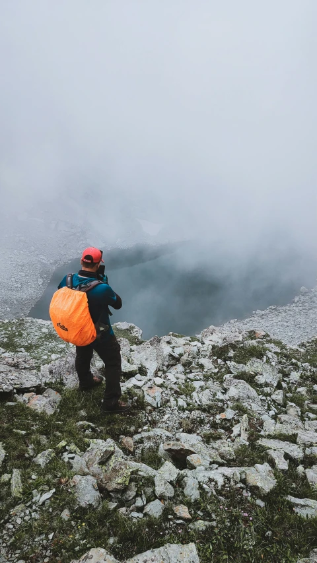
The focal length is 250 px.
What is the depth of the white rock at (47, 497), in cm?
347.3
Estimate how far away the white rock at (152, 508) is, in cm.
349.2
